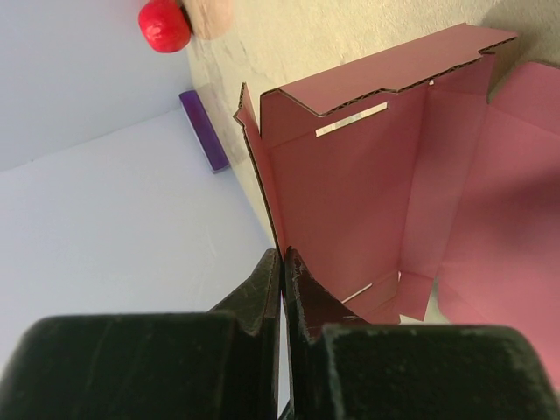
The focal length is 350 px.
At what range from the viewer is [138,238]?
759mm

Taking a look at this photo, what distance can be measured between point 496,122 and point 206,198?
0.717m

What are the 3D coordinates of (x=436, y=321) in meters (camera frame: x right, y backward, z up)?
(0.014, -0.033, -0.010)

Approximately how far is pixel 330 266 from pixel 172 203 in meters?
0.676

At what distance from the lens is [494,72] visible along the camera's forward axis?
126mm

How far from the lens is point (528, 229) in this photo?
139 mm

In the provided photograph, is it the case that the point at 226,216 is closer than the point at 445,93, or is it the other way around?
the point at 445,93

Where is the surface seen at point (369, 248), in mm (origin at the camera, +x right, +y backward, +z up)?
(44, -185, -18)

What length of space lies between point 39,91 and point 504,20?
0.711 m

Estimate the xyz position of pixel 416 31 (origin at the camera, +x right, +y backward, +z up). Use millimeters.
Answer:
(57, -152, 82)

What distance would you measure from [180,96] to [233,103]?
31.0 centimetres

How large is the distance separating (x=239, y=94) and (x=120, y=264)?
491 millimetres

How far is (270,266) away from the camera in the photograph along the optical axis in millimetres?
118

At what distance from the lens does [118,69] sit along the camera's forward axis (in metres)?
0.631

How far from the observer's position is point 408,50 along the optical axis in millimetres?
121

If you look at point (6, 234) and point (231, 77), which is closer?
point (231, 77)

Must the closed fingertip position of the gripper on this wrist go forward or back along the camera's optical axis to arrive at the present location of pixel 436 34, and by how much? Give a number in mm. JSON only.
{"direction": "back", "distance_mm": 24}

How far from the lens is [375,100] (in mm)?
121

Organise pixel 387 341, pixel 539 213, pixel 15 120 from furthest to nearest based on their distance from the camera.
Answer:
1. pixel 15 120
2. pixel 539 213
3. pixel 387 341

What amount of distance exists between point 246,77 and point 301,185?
0.305 meters

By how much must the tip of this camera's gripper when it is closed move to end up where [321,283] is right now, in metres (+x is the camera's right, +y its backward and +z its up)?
(0.019, -0.025, -0.016)

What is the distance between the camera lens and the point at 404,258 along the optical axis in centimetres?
20.6

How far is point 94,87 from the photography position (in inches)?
25.37

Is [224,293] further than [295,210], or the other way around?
[224,293]

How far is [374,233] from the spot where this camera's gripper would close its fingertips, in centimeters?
5.6

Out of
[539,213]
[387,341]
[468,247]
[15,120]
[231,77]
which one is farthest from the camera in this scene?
[15,120]

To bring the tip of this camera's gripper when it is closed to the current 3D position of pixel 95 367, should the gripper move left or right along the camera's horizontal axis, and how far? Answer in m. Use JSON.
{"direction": "left", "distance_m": 0.016}
